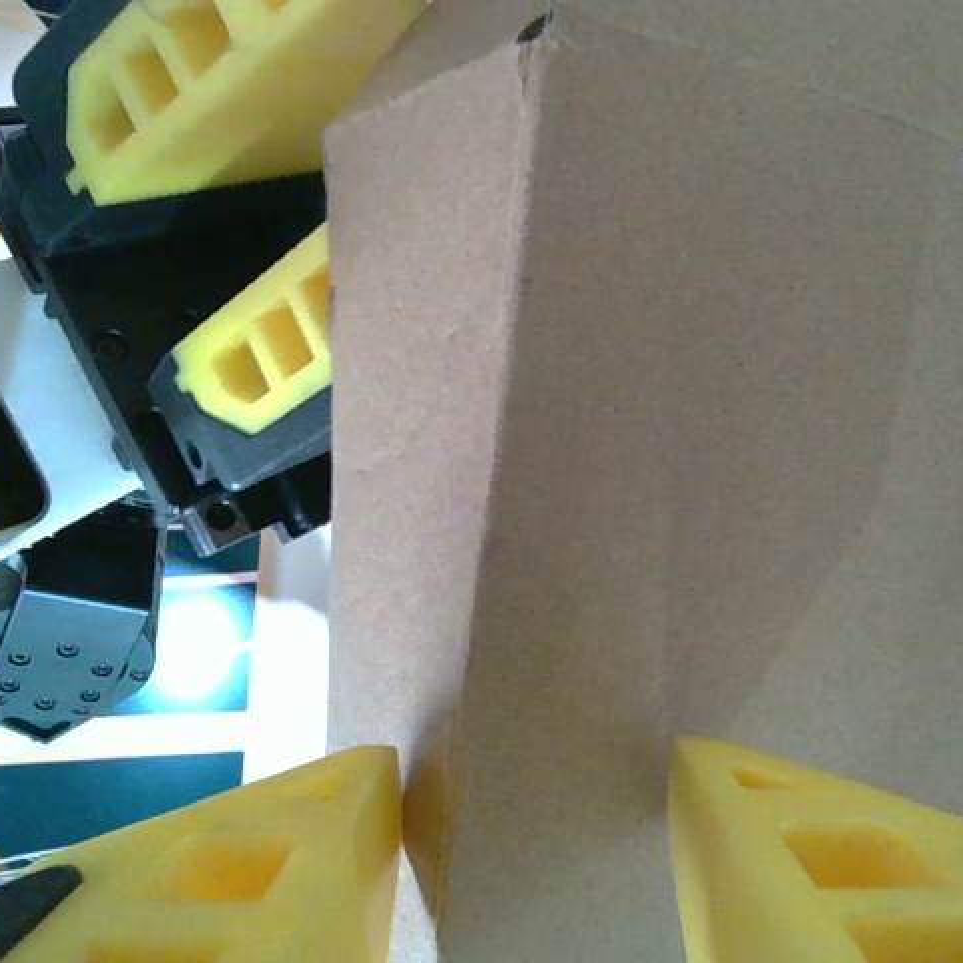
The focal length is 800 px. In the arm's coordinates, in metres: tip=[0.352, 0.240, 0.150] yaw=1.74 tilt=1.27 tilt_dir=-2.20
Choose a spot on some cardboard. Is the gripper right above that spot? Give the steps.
Cardboard: at (747, 342)
Spot straight below the gripper: (534, 782)
Offset right in the image ≈ 0.026 m
Offset up in the image ≈ 0.048 m
Image right, in the arm's axes = (cos(yaw), sin(yaw)) = (cos(1.74), sin(1.74)) = (-0.168, 0.986)
Image up, in the arm's axes = (-sin(yaw), cos(yaw)) = (-0.986, -0.168)
Move = offset right · image right + offset up · image up = 0.026 · (-0.168, 0.986) + 0.048 · (-0.986, -0.168) = (-0.052, 0.018) m
New position = tip + move = (0.352, 0.240) + (-0.052, 0.018) = (0.300, 0.258) m
Distance to move = √((-0.052)² + 0.018²) = 0.055 m
Lined up (within 0.02 m)? 0.055 ≥ 0.02, so no
